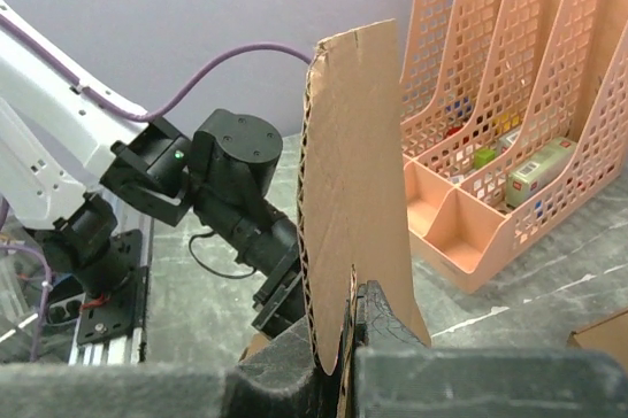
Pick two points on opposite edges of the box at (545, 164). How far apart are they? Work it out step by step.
Actual span ≈ 12.6 cm
Edge pixels: (505, 197), (573, 142)
Span in the image = √((573 − 505)² + (197 − 142)²) = 87 px
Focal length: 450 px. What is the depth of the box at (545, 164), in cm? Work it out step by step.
Depth = focal length × actual span ÷ span in the image = 450 × 12.6 ÷ 87 = 65.2 cm
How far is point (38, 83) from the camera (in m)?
0.369
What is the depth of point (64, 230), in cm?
52.0
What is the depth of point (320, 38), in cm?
79.3
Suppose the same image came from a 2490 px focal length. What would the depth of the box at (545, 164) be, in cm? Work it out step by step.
Depth = focal length × actual span ÷ span in the image = 2490 × 12.6 ÷ 87 = 360.6 cm
